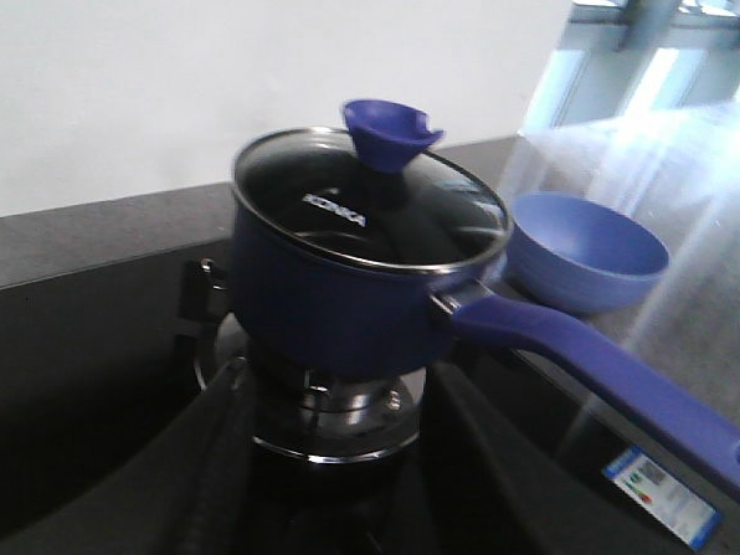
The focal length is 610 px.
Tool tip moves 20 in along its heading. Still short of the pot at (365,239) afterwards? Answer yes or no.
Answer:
no
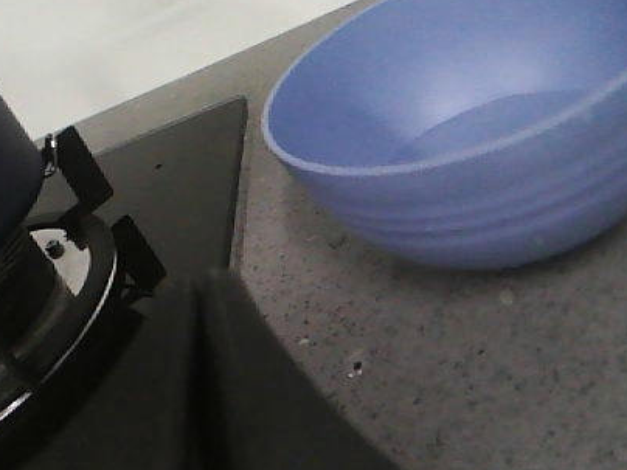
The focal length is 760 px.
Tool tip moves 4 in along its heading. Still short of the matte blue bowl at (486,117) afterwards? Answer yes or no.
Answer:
yes
